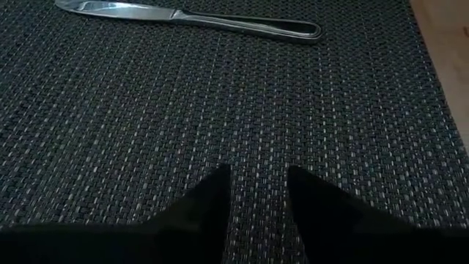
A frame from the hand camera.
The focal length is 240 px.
If the grey placemat at <142, 102> were dragged vertically to the bottom of the photo, would the bottom-left quarter contain it? Format: JSON
Answer: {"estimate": "yes"}
Would turning the camera to the left make the grey placemat at <142, 102> drift toward the edge of the frame? Format: JSON
Answer: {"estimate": "no"}
